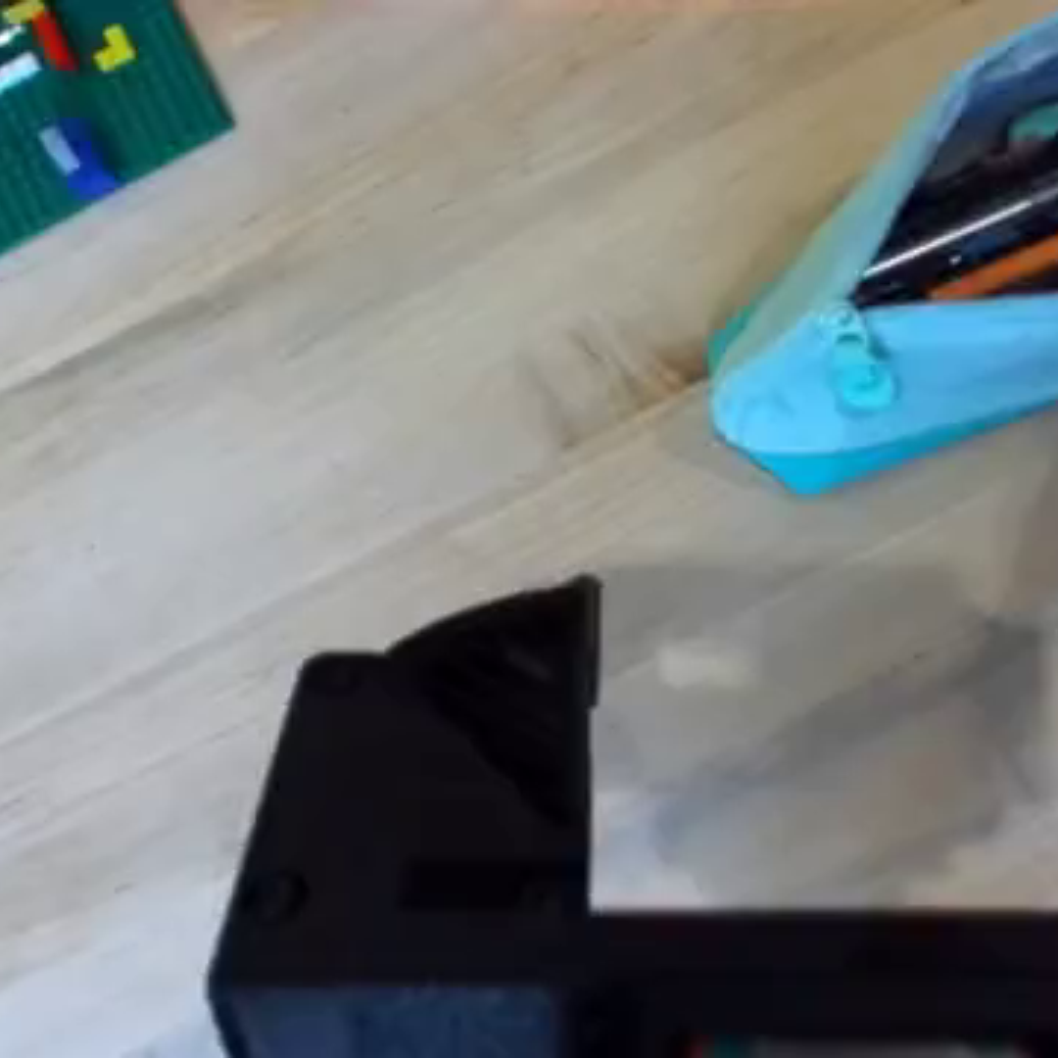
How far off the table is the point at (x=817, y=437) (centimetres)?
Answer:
3.8cm.
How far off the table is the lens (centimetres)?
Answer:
43.3cm.
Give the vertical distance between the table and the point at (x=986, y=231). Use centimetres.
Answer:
4.2cm.
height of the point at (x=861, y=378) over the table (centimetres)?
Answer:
7.7cm.
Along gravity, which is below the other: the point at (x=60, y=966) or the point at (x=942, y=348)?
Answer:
The point at (x=60, y=966).
